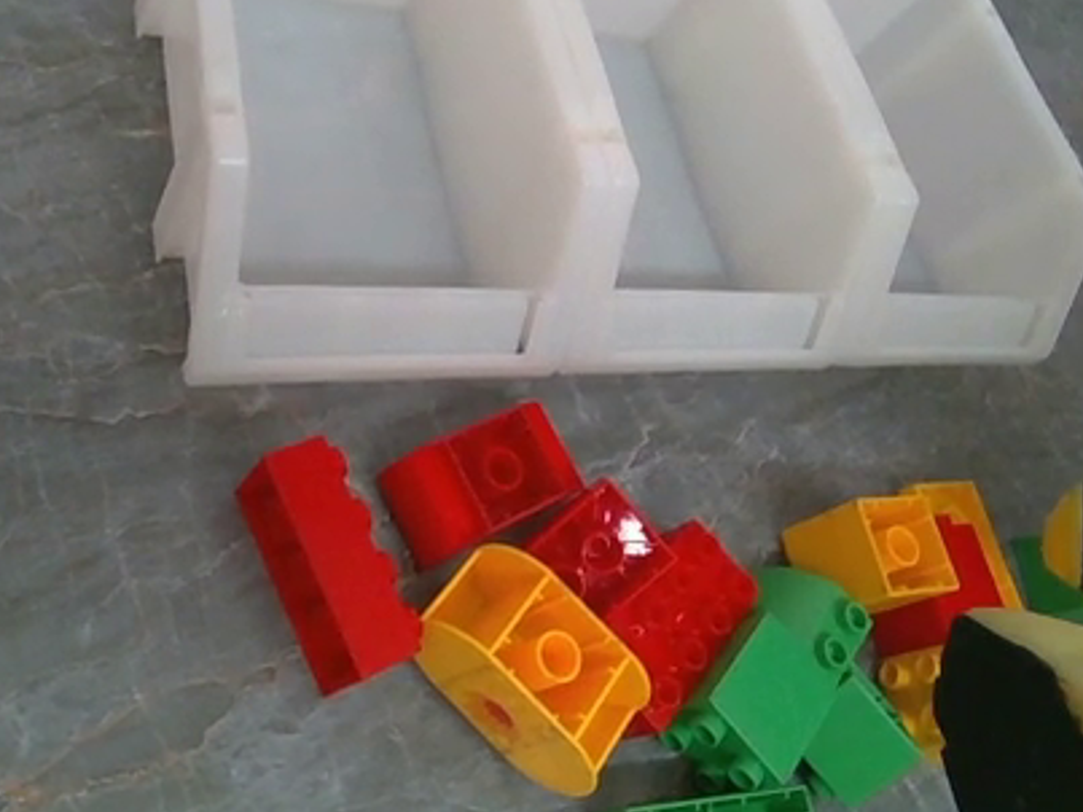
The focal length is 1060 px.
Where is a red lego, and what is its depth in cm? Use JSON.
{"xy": [334, 576], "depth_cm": 27.7}
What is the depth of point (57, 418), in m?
0.300
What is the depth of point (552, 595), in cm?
28.9
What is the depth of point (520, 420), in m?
0.334
